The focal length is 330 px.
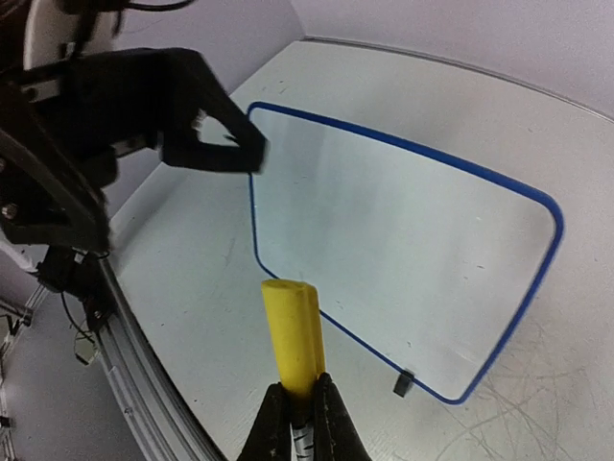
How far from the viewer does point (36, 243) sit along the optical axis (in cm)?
10.7

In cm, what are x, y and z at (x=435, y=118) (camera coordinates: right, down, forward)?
(21.0, -17.5, 46.8)

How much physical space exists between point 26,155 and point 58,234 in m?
0.04

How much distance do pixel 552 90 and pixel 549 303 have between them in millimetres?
378

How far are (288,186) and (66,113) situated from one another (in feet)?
0.72

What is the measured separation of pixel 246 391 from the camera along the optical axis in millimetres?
366

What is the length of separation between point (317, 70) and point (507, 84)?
0.40 metres

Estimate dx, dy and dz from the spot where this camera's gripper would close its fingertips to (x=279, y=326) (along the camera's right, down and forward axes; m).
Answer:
(-0.008, -0.025, -0.006)

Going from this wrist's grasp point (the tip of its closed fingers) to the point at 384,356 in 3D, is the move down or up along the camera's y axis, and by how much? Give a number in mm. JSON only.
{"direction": "down", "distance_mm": 74}

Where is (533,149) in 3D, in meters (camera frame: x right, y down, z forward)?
(0.326, -0.114, 0.374)

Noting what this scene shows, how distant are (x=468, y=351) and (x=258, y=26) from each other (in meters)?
0.83

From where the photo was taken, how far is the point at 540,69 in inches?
16.13

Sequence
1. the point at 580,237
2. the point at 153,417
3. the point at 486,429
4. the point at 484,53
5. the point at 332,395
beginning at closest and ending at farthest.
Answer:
1. the point at 332,395
2. the point at 486,429
3. the point at 580,237
4. the point at 153,417
5. the point at 484,53

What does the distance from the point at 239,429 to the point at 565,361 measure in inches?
14.68

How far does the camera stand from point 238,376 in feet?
1.25

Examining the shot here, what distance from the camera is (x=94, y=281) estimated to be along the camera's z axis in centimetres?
54.9

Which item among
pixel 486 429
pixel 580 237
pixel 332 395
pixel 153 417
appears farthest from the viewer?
pixel 153 417

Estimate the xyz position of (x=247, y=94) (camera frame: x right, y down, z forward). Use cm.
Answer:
(-12.3, -31.7, 72.1)

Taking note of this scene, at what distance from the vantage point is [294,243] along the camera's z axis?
34.2 centimetres

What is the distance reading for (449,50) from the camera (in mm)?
532

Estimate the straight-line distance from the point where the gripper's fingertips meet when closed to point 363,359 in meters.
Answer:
0.27

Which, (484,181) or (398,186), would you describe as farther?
(398,186)

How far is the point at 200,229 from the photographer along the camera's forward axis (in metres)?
0.54

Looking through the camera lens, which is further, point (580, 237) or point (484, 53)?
point (484, 53)

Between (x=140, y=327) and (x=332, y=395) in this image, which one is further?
(x=140, y=327)

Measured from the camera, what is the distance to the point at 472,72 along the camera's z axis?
19.29 inches

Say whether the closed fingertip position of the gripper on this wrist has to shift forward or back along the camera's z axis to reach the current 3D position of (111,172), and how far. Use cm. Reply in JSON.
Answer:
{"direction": "forward", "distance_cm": 5.7}
